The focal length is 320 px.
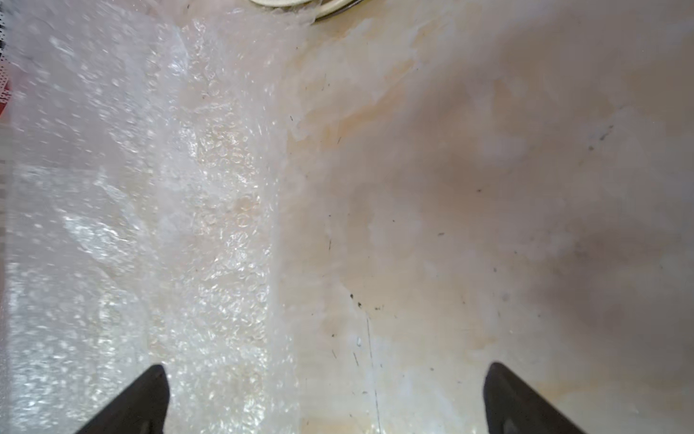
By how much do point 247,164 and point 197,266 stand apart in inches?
3.23

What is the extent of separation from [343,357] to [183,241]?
5.87 inches

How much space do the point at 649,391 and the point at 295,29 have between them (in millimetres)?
218

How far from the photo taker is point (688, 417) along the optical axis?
0.11m

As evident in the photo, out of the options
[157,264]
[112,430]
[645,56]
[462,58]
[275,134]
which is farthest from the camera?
[157,264]

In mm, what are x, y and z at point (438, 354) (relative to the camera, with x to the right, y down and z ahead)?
(39, 55, 144)

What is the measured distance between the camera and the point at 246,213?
20.3 centimetres

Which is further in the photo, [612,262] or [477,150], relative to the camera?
[477,150]

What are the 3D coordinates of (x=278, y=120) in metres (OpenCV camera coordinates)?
(-0.043, -0.056, 0.193)

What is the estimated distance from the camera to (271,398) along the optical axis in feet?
0.61

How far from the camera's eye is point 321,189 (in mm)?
176

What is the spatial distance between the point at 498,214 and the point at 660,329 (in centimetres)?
5.6

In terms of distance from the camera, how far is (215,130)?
0.22 metres

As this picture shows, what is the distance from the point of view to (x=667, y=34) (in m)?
0.11

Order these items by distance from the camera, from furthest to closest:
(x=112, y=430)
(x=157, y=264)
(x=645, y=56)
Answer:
(x=157, y=264)
(x=645, y=56)
(x=112, y=430)

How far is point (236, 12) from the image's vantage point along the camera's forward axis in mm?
215

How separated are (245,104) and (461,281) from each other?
0.16 metres

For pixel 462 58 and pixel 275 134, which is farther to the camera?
pixel 275 134

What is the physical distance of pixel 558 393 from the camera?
0.407 feet

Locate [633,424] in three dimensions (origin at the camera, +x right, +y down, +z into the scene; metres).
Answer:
(0.092, 0.063, 0.115)

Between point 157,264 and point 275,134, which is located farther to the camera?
point 157,264

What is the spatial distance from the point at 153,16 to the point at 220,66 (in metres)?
0.12

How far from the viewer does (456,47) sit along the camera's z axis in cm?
14.5
